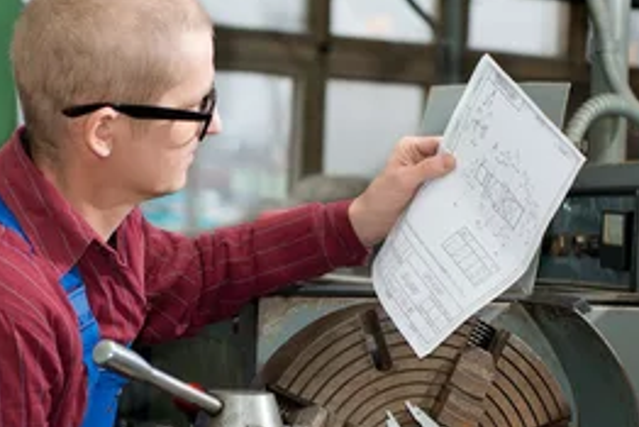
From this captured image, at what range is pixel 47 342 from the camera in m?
1.11

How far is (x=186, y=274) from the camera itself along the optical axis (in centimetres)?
148

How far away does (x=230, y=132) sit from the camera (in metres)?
5.09

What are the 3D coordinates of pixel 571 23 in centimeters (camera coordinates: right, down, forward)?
(99, -75, 584)

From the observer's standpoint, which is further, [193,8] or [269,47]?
[269,47]

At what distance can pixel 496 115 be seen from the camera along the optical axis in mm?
1275

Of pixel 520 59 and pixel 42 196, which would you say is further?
pixel 520 59

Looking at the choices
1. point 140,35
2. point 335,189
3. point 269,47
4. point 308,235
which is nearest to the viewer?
point 140,35

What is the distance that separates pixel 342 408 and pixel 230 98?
3889 mm

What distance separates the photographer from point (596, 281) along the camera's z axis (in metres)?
1.54

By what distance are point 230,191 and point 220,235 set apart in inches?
135

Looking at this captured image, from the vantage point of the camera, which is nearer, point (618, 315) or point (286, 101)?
point (618, 315)

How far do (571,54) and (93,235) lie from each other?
4.74 metres

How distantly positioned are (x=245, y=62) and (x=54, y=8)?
155 inches

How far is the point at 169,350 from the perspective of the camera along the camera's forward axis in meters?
1.78

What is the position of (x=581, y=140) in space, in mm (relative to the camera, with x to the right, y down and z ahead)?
(296, -82, 1666)

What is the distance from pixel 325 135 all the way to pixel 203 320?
12.6ft

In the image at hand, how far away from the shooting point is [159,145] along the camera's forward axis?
123cm

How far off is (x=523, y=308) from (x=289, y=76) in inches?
153

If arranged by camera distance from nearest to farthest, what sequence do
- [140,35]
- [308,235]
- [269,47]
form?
1. [140,35]
2. [308,235]
3. [269,47]

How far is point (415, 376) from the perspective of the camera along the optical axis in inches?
52.6

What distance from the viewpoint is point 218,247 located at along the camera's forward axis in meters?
1.50

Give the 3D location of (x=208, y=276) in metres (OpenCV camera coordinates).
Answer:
(-0.11, 0.07, 1.48)
